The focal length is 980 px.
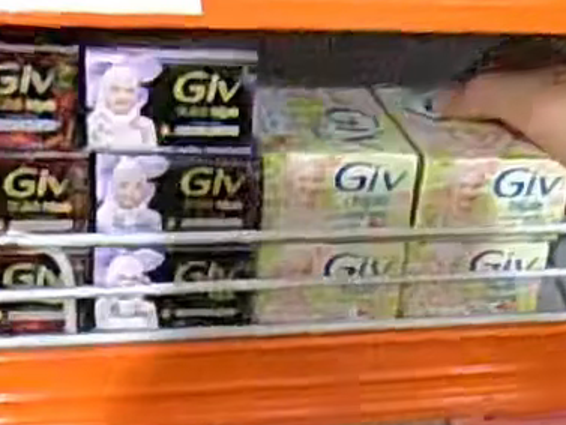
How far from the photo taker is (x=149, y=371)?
36.7cm

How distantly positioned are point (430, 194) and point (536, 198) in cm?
4.1

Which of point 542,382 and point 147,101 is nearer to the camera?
point 147,101

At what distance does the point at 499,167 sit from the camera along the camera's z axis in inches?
13.87

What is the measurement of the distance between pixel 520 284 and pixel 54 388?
0.179 m

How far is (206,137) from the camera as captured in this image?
1.090 ft

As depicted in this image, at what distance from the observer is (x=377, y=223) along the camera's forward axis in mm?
357

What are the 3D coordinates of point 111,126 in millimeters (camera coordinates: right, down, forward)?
(-57, -28, 326)

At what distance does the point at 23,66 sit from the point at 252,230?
0.097 meters

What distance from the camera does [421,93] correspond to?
16.07 inches

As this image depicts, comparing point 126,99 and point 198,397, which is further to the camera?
point 198,397

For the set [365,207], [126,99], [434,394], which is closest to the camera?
[126,99]

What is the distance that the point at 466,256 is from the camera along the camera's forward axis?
368 millimetres

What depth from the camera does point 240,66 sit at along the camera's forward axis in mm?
323

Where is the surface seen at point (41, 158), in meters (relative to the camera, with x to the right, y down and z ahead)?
(-0.080, -0.018, 0.328)

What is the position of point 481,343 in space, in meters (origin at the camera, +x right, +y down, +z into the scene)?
(0.079, 0.052, 0.391)

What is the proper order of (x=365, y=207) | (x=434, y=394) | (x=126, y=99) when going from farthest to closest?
(x=434, y=394)
(x=365, y=207)
(x=126, y=99)

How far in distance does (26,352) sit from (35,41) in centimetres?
11.3

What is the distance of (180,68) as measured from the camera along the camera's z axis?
0.320 metres

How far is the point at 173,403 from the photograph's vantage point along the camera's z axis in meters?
0.375

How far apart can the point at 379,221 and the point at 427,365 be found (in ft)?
0.227

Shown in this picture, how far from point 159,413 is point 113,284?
0.193 ft

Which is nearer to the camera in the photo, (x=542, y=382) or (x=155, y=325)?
(x=155, y=325)
